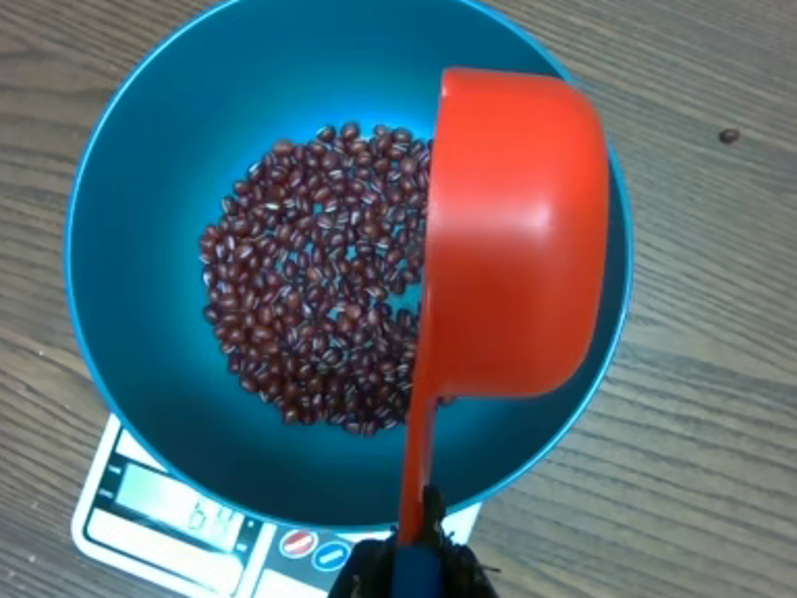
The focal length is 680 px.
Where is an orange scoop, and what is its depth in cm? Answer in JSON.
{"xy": [517, 175], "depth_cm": 10.5}
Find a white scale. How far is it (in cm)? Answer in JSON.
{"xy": [256, 565], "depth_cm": 27.2}
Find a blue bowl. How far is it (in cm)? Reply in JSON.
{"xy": [328, 46], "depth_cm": 22.8}
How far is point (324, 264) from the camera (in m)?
0.254
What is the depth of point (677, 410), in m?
0.300
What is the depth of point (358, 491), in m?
0.218
